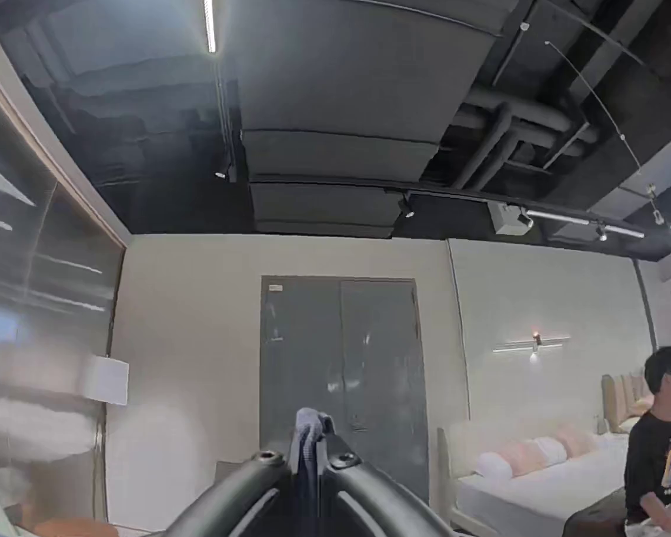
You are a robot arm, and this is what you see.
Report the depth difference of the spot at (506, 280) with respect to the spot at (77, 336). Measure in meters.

1.35 metres

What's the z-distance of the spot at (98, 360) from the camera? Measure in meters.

1.69 metres

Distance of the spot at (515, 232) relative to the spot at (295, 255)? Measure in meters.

2.56 metres

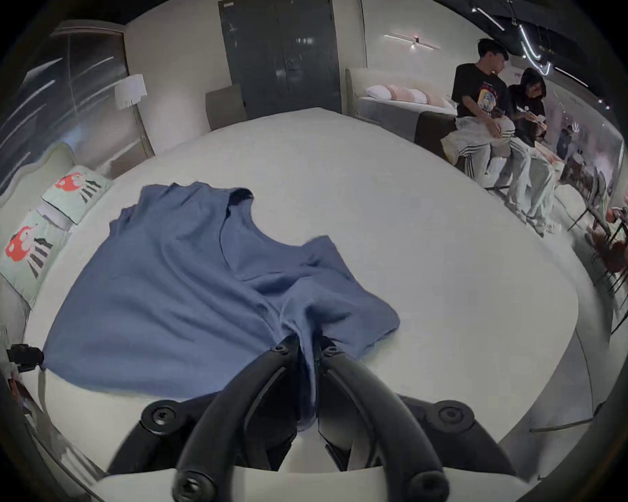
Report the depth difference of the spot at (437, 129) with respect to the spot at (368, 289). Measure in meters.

0.94 metres

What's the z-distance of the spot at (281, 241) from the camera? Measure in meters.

0.21 metres

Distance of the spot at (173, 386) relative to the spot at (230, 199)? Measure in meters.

0.25 metres

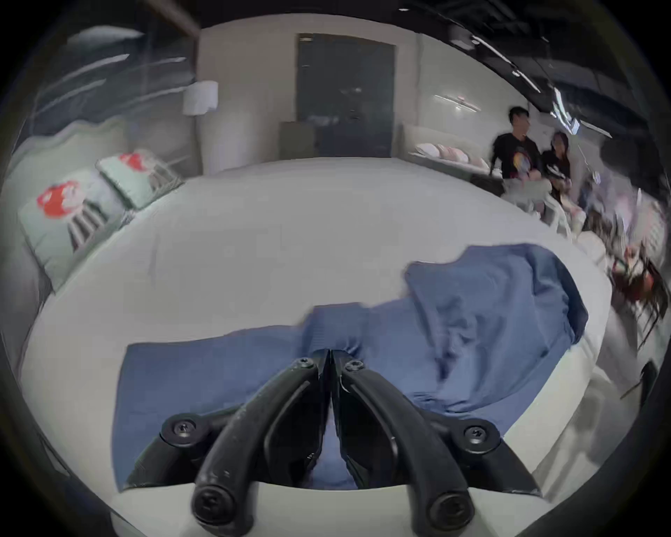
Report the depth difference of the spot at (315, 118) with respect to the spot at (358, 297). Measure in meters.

2.02 metres

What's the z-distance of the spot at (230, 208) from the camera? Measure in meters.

0.39 metres

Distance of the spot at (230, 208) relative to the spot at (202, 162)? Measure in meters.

2.62 metres

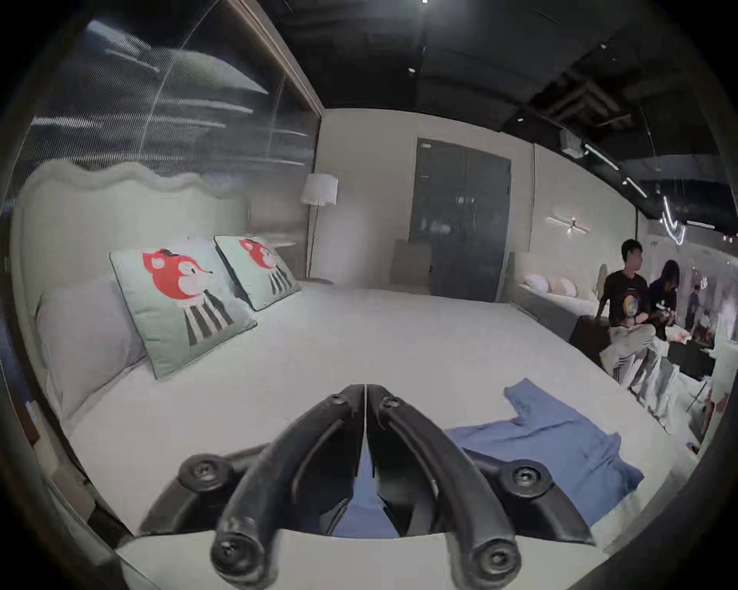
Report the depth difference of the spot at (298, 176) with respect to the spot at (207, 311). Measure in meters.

1.73 metres

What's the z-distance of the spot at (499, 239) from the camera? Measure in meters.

2.72 metres

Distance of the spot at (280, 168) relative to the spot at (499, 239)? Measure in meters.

2.92 metres

